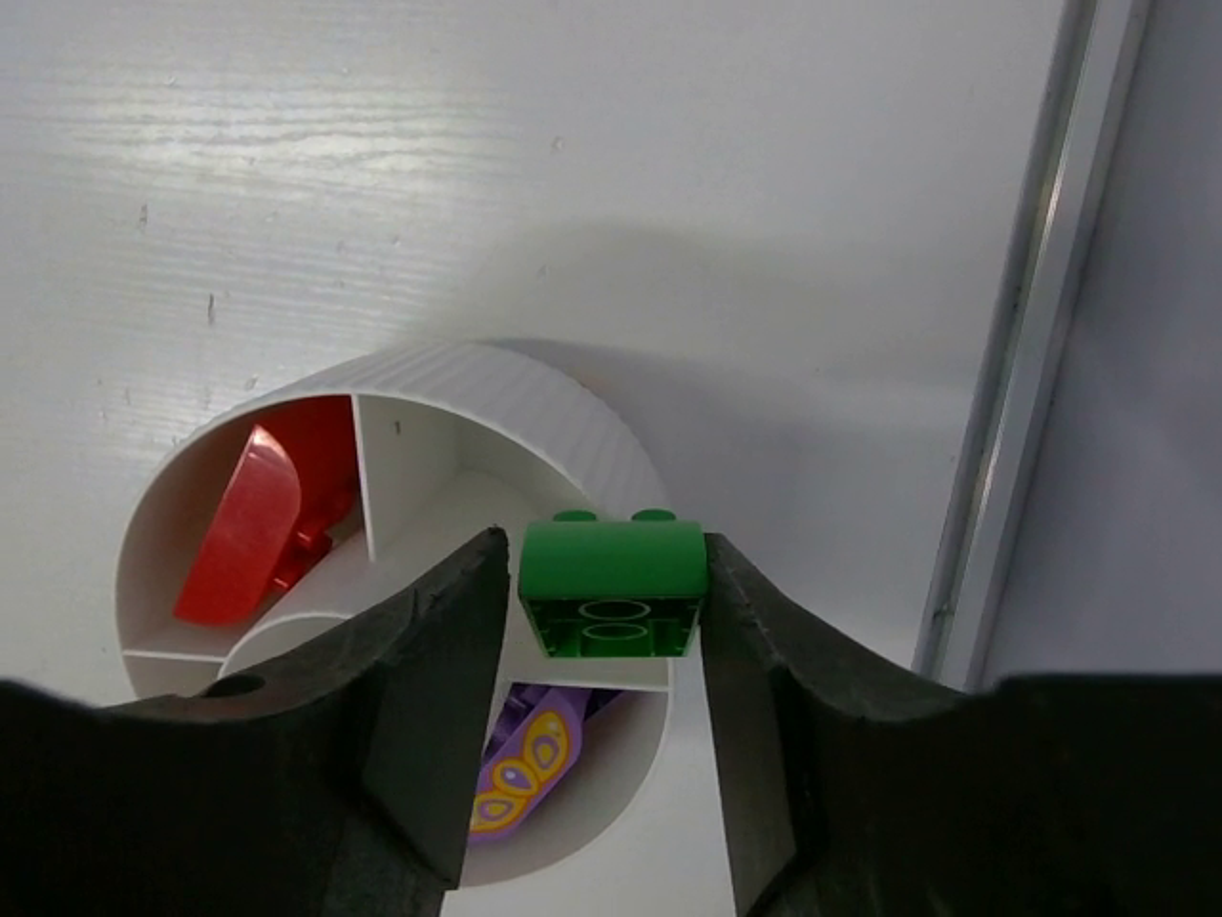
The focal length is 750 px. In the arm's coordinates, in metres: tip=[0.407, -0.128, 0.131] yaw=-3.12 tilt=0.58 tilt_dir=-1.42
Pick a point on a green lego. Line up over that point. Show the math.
Green lego: pixel (611, 585)
Spot straight below the gripper: (599, 548)
Error right in the image ≈ 0.005 m
Error up in the image ≈ 0.001 m
Image right, in the arm's axes = (cos(yaw), sin(yaw)) = (cos(-3.12), sin(-3.12)) = (-1.000, -0.022)
Image up, in the arm's axes = (-sin(yaw), cos(yaw)) = (0.022, -1.000)
Move = error right × image right + error up × image up = 0.005 × (-1.000, -0.022) + 0.001 × (0.022, -1.000) = (-0.005, -0.001) m
Target = tip + move = (0.407, -0.128) + (-0.005, -0.001) = (0.402, -0.129) m
Length of the move = √((-0.005)² + (-0.001)²) = 0.005 m
Lined up before moving (within 0.02 m)? 0.005 < 0.02, so yes
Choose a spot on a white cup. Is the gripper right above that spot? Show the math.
White cup: pixel (554, 411)
Spot straight below the gripper: (599, 548)
Error right in the image ≈ -0.018 m
Error up in the image ≈ 0.015 m
Image right, in the arm's axes = (cos(yaw), sin(yaw)) = (cos(-3.12), sin(-3.12)) = (-1.000, -0.022)
Image up, in the arm's axes = (-sin(yaw), cos(yaw)) = (0.022, -1.000)
Move = error right × image right + error up × image up = -0.018 × (-1.000, -0.022) + 0.015 × (0.022, -1.000) = (0.018, -0.015) m
Target = tip + move = (0.407, -0.128) + (0.018, -0.015) = (0.425, -0.143) m
Length of the move = √(0.018² + (-0.015)²) = 0.023 m
Lined up (within 0.02 m)? 0.023 ≥ 0.02, so no
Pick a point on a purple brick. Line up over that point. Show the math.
Purple brick: pixel (526, 755)
Spot straight below the gripper: (599, 548)
Error right in the image ≈ -0.027 m
Error up in the image ≈ -0.081 m
Image right, in the arm's axes = (cos(yaw), sin(yaw)) = (cos(-3.12), sin(-3.12)) = (-1.000, -0.022)
Image up, in the arm's axes = (-sin(yaw), cos(yaw)) = (0.022, -1.000)
Move = error right × image right + error up × image up = -0.027 × (-1.000, -0.022) + (-0.081) × (0.022, -1.000) = (0.025, 0.082) m
Target = tip + move = (0.407, -0.128) + (0.025, 0.082) = (0.432, -0.046) m
Length of the move = √(0.025² + 0.082²) = 0.086 m
Lined up before moving (within 0.02 m)? 0.086 ≥ 0.02, so no
